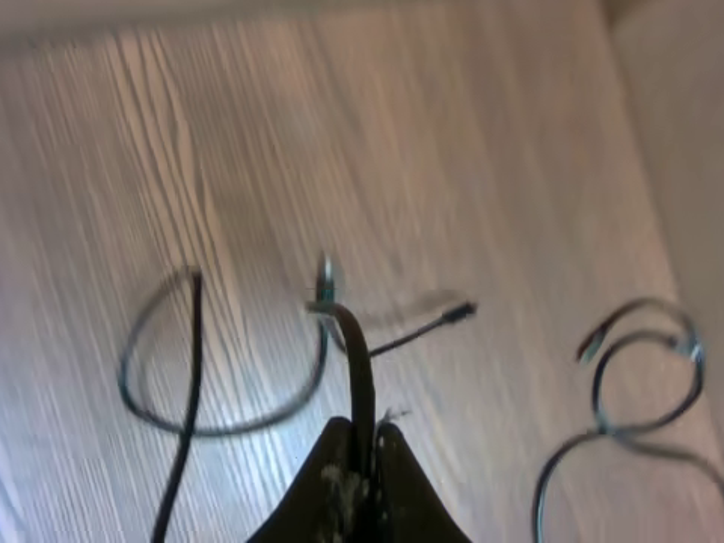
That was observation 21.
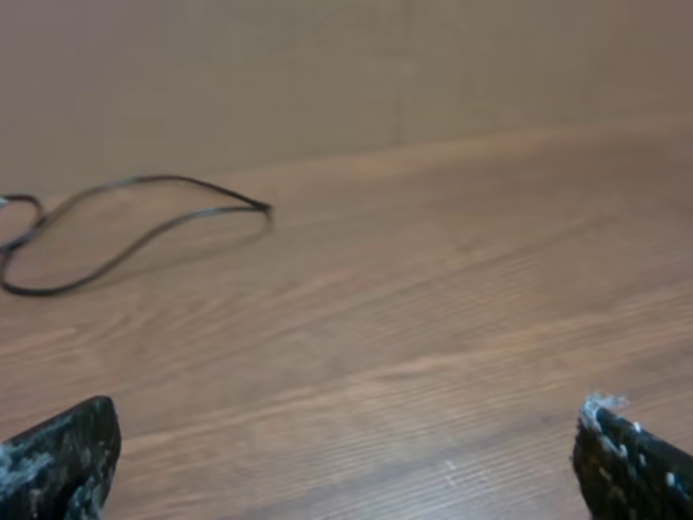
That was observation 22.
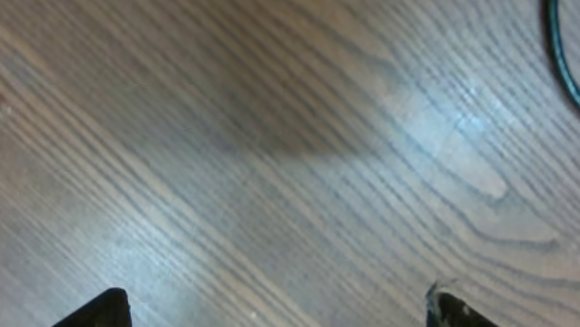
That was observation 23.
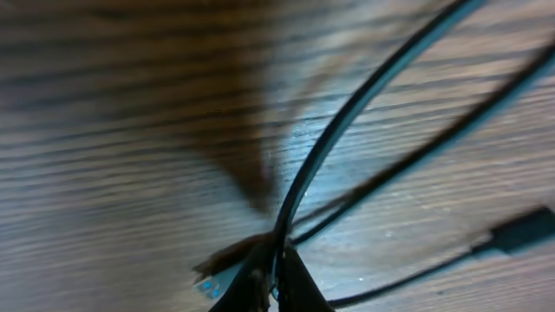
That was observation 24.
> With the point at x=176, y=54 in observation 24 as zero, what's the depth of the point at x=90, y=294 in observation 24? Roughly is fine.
3 inches.
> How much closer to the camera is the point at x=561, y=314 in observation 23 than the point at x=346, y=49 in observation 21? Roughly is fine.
6 inches.
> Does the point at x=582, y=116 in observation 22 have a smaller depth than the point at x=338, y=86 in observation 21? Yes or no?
No.
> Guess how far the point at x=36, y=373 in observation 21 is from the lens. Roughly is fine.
12 inches.
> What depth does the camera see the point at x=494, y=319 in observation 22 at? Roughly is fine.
15 inches.
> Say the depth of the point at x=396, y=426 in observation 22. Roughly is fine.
12 inches.
